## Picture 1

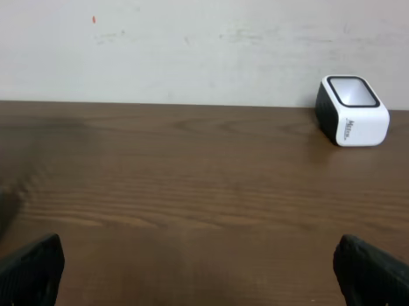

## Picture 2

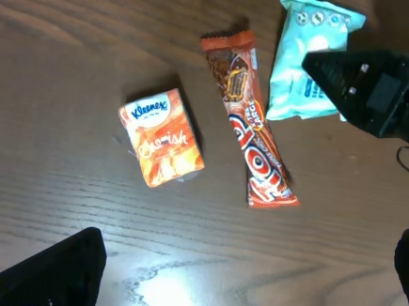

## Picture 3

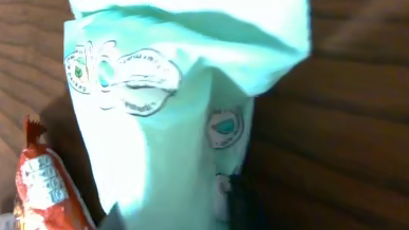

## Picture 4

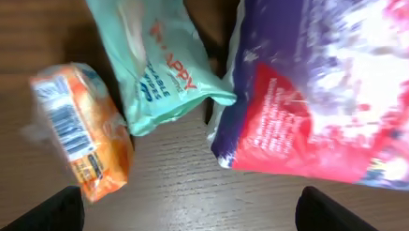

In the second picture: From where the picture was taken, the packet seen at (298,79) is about 30 cm away.
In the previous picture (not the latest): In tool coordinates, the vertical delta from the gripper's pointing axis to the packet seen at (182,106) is 4 cm up.
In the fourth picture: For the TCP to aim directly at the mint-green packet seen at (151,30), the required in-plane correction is 2 cm left and 3 cm up.
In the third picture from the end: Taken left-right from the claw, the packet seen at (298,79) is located 5 cm right.
